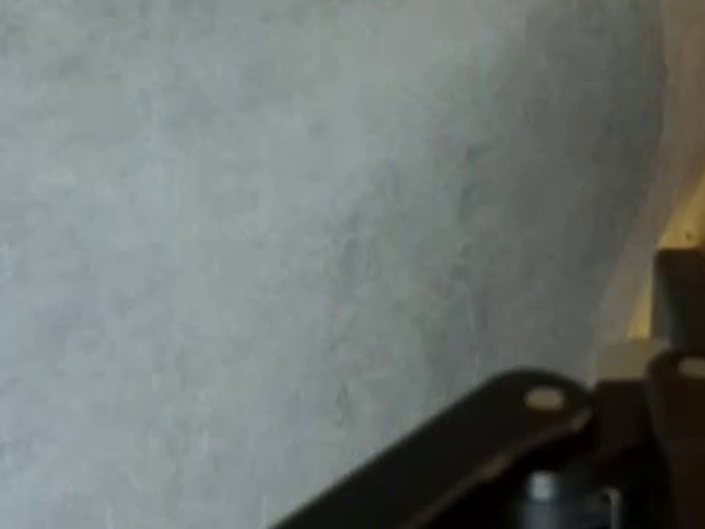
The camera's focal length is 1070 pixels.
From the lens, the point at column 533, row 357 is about 298 millimeters away.
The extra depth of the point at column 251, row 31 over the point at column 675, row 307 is 41 millimeters.
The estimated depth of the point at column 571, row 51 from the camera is 263 millimeters.
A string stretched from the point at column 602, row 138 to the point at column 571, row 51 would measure 35 millimeters.
